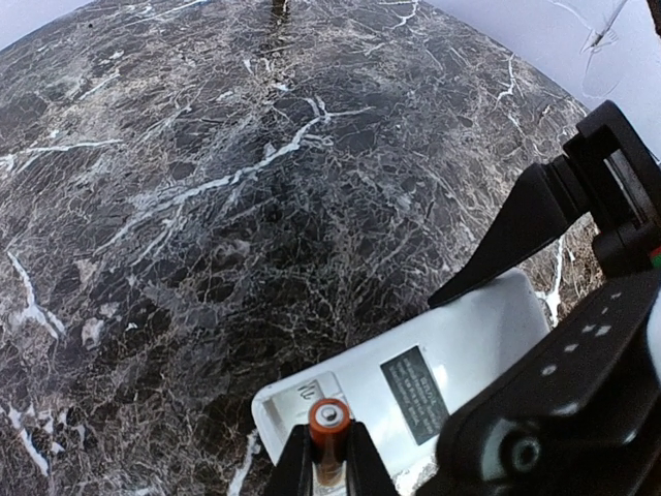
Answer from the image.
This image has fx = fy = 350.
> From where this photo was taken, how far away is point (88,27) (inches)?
10.9 in
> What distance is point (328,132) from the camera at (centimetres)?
24.8 cm
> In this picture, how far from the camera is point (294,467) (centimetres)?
6.8 cm
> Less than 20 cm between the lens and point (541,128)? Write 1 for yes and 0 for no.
0
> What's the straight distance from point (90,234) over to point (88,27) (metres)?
0.286 m
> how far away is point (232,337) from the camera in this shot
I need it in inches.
6.6 in
